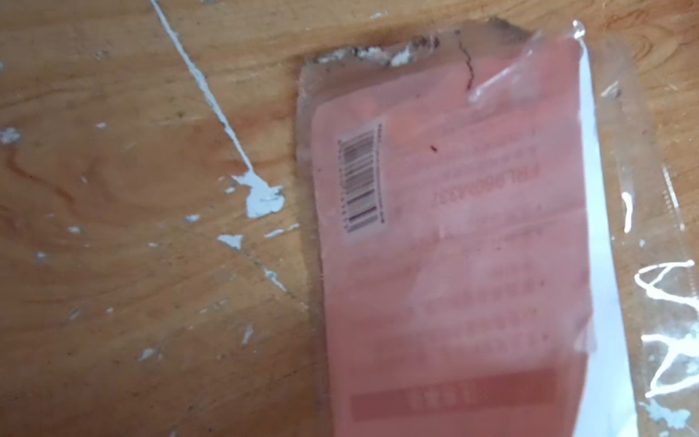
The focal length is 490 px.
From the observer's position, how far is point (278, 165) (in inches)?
6.17

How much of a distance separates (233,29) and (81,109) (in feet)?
0.149

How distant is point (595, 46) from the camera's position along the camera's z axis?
0.185 m

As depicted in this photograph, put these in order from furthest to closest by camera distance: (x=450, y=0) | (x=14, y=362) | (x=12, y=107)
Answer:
(x=450, y=0) → (x=12, y=107) → (x=14, y=362)

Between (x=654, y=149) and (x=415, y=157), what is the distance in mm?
104

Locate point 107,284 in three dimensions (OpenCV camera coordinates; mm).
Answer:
(-57, 17, 142)

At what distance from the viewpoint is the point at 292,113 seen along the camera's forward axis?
163 mm

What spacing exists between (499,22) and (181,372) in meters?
0.148

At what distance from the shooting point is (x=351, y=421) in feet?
0.417

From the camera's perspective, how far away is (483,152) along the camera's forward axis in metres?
0.129

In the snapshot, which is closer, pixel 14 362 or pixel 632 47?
pixel 14 362

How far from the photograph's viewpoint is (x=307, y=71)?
0.550 feet

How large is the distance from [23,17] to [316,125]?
7.5 cm

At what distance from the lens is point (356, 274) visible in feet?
0.455

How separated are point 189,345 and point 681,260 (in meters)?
0.162

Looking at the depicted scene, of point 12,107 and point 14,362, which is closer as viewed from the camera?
point 14,362

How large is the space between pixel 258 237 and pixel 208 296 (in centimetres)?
1.9

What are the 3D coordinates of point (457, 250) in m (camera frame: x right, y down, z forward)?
(0.028, 0.007, 0.123)

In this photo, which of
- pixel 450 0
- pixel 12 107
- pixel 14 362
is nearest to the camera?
pixel 14 362

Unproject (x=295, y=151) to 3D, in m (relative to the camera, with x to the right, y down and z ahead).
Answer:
(-0.013, -0.018, 0.159)

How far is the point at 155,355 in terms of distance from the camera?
0.450ft

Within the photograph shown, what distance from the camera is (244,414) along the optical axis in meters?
0.133

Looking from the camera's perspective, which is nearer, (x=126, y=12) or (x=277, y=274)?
(x=277, y=274)
